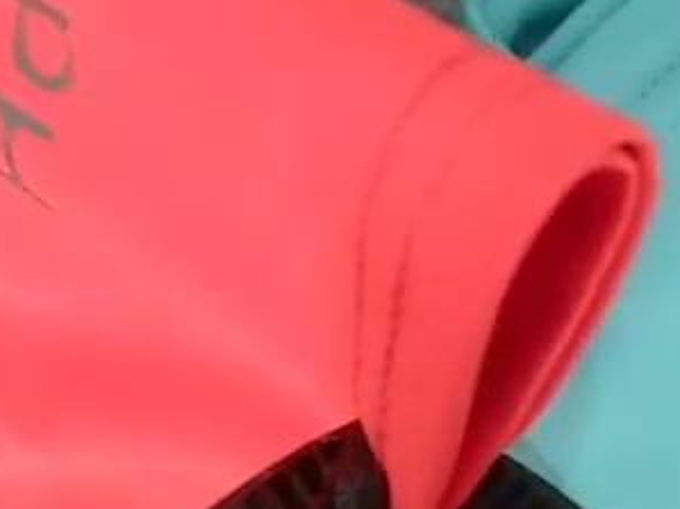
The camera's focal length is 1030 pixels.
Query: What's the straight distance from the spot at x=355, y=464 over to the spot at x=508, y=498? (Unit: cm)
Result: 1.9 centimetres.
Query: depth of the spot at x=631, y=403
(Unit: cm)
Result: 16.8 centimetres.
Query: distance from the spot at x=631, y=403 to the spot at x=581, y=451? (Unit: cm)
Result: 1.2 centimetres.
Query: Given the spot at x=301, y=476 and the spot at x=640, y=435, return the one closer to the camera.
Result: The spot at x=301, y=476.
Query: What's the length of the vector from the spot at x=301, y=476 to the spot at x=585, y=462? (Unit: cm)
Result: 7.1 centimetres.
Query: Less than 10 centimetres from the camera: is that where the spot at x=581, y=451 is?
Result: No.
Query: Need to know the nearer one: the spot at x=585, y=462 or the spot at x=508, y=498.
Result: The spot at x=508, y=498.
